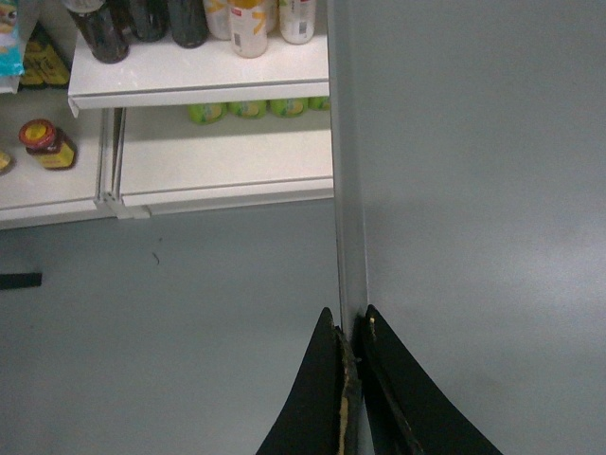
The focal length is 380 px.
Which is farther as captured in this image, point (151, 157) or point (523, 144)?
point (151, 157)

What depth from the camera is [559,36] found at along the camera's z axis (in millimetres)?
130

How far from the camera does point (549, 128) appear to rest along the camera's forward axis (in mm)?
122

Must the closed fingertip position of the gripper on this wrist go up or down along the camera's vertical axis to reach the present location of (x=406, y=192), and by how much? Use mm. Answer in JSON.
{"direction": "up", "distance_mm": 35}

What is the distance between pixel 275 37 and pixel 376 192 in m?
0.712

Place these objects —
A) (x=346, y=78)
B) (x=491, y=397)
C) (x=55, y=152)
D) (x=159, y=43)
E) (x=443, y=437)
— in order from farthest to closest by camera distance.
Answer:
(x=55, y=152), (x=159, y=43), (x=346, y=78), (x=491, y=397), (x=443, y=437)

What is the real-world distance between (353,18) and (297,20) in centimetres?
63.8

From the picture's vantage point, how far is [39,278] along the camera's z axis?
0.935m

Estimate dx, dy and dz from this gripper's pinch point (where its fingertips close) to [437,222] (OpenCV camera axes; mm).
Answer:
(27, -27, 10)

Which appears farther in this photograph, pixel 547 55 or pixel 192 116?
pixel 192 116

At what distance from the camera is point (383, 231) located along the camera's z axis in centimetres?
11.2

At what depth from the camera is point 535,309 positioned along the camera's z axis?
10.9 cm

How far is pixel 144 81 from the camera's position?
683 mm

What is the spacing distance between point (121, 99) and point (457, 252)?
2.397 ft

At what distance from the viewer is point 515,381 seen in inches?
4.10

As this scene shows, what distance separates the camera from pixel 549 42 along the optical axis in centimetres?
12.9

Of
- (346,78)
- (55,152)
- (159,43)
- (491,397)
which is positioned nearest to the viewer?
(491,397)

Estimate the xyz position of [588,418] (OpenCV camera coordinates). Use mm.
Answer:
(76, 50, 105)

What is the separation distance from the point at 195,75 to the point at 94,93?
6.99 inches

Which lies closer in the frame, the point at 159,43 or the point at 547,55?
the point at 547,55

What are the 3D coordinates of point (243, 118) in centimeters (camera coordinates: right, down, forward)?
(-17.0, -29.3, 95.8)

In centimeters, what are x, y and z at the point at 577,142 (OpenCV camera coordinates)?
(8.5, -3.0, 12.2)

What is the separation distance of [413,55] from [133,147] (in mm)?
936

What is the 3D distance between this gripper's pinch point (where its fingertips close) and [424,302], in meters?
0.025

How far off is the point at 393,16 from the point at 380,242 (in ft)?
0.263

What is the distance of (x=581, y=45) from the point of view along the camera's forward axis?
0.130 metres

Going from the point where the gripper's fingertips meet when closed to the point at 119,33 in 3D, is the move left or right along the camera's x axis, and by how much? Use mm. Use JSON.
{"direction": "left", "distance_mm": 340}
